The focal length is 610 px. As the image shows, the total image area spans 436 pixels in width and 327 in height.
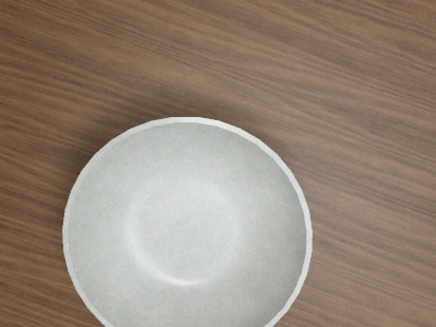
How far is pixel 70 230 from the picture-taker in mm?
337

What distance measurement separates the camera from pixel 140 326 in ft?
1.158

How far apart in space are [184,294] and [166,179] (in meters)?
0.072

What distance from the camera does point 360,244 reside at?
14.56 inches

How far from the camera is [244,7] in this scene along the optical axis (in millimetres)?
348

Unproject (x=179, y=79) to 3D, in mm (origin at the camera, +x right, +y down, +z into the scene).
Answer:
(-22, -49, 354)

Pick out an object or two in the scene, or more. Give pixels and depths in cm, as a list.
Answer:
- bowl (187, 236): 36.6 cm

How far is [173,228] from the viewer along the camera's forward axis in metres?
0.365

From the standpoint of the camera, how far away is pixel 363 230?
36.8 cm

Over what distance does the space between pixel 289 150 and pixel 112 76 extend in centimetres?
11.2

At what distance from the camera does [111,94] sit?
356 mm

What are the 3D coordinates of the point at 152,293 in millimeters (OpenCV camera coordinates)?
(-40, 79, 366)

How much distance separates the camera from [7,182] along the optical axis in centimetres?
36.5
